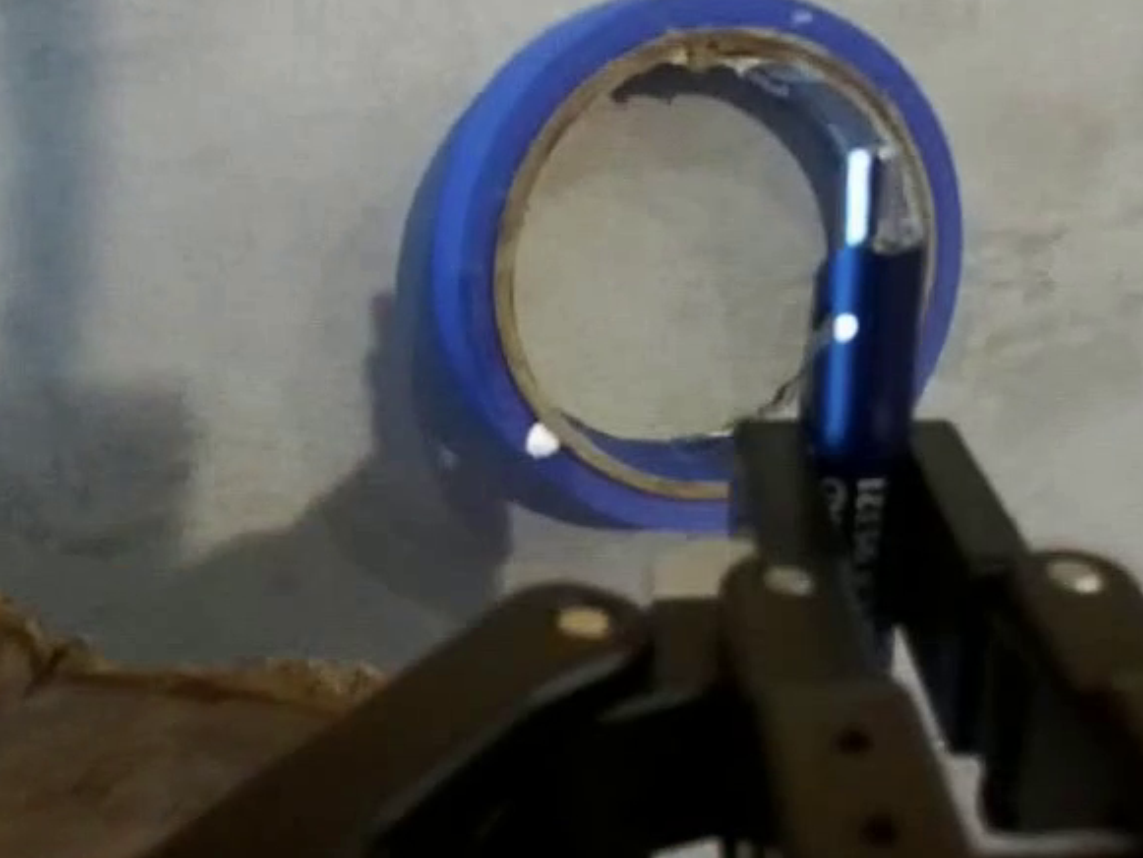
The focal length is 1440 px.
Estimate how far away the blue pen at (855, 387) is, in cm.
16.0
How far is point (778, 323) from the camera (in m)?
0.285
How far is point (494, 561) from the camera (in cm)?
27.5
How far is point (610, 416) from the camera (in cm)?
27.7
